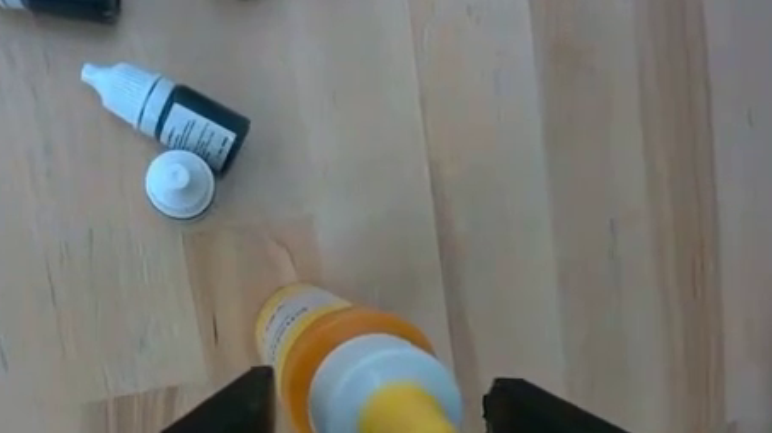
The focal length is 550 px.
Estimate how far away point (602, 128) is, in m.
0.208
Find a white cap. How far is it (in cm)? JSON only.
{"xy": [179, 173], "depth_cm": 13.8}
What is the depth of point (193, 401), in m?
0.184
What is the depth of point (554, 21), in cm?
19.9
